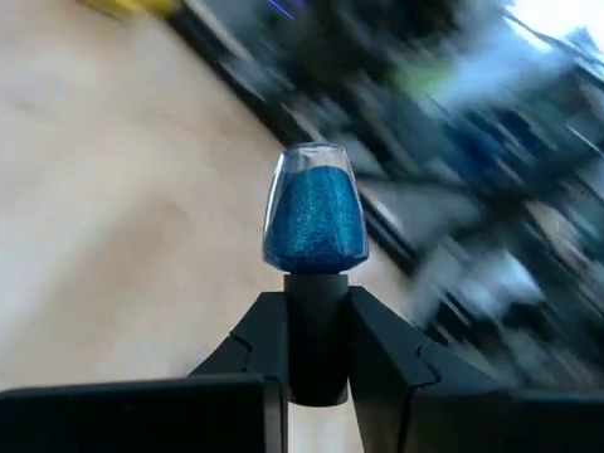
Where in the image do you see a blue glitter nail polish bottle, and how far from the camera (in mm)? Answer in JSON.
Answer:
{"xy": [312, 220], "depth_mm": 94}

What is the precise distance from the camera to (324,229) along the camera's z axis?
0.09 m

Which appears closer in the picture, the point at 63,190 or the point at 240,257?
the point at 63,190

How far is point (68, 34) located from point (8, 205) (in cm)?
22.2

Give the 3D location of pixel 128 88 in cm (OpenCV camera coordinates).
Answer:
(-17.8, -14.1, 40.8)

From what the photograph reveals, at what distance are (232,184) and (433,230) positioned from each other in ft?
1.33

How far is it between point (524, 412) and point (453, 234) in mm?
714

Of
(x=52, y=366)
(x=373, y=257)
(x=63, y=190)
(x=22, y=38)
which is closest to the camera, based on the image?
(x=52, y=366)

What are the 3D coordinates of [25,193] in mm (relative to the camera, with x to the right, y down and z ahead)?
(-183, -22, 258)

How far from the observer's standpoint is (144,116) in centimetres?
40.2

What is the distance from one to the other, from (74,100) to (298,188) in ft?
1.07

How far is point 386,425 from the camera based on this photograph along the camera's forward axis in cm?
6.8

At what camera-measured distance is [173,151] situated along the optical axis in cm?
40.7

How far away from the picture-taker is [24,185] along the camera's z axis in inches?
10.22

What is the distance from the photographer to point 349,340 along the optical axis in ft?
0.29

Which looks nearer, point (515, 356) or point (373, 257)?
point (373, 257)

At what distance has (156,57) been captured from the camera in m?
0.48

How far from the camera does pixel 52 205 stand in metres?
0.27
